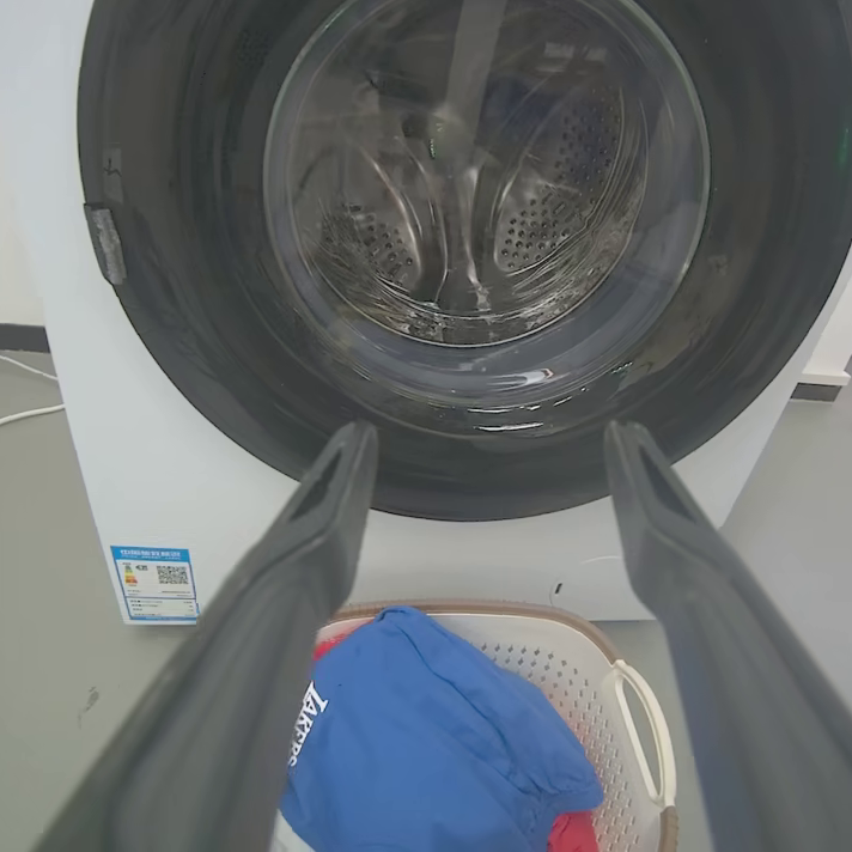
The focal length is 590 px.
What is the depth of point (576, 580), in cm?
64.8
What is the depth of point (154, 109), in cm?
32.7
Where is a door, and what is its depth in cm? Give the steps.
Location: (777, 230)
Endpoints: (97, 256), (844, 256)
Span in the image = 844 - 97 = 747 px
Actual span ~ 48.7 cm
Depth = focal length * actual span / span in the image = 590 * 48.7 / 747 = 38.5 cm
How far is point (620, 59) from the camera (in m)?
0.377
